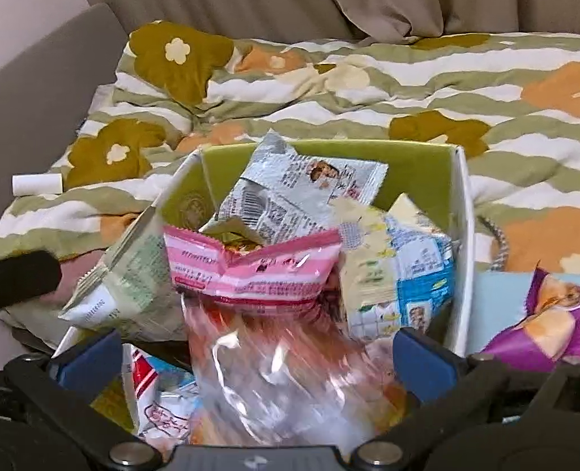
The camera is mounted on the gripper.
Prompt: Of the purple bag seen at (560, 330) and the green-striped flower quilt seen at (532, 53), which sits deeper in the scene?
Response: green-striped flower quilt

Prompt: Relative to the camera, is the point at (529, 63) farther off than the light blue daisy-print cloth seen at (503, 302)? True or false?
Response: True.

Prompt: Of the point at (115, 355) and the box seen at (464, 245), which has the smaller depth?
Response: point at (115, 355)

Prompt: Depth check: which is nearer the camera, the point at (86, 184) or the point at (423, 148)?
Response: point at (423, 148)

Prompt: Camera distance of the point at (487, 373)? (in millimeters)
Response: 82

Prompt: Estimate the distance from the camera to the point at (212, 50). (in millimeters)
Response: 1095

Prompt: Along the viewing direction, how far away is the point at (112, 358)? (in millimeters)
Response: 113

